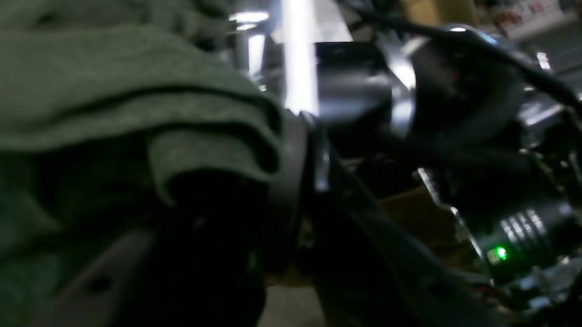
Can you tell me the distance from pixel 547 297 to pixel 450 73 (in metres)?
0.130

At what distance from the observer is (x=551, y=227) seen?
0.625ft

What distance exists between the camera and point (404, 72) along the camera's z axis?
6.51 inches

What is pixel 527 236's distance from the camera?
19.3 centimetres

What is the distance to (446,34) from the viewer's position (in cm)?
16.9

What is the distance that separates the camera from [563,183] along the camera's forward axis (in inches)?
7.35

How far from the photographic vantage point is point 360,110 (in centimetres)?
16.2

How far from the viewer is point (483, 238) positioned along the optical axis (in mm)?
196

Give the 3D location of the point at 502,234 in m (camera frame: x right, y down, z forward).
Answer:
(0.105, 0.035, 0.195)

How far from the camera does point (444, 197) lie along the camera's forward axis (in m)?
0.199

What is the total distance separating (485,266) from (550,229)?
0.035m

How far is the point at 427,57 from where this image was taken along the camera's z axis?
0.170 m

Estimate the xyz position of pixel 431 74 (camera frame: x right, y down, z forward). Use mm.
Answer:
(61, -39, 169)

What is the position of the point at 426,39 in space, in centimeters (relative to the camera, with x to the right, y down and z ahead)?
(6.0, -5.5, 17.0)

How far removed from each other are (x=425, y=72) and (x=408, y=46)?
14mm
